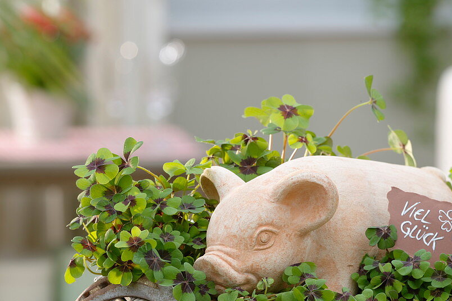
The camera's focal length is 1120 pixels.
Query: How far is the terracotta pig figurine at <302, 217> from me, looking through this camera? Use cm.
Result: roughly 98.9 centimetres
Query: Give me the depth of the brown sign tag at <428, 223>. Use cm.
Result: roughly 103.1 centimetres
